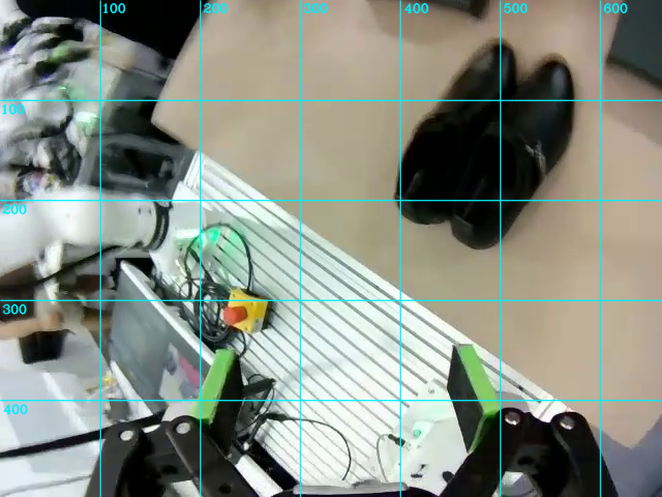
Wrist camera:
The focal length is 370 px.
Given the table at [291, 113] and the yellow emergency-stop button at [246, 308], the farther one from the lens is the yellow emergency-stop button.
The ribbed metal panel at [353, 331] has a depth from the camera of 0.69 metres.
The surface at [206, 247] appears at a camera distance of 0.89 metres.
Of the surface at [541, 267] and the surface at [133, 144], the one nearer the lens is the surface at [541, 267].
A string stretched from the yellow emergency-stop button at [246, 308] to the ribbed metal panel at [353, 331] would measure 0.23 metres.
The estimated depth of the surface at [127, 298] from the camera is 1.04 metres.
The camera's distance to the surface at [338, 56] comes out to 0.57 metres.
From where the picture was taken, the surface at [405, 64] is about 0.50 metres away.
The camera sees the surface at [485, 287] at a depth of 0.44 metres.
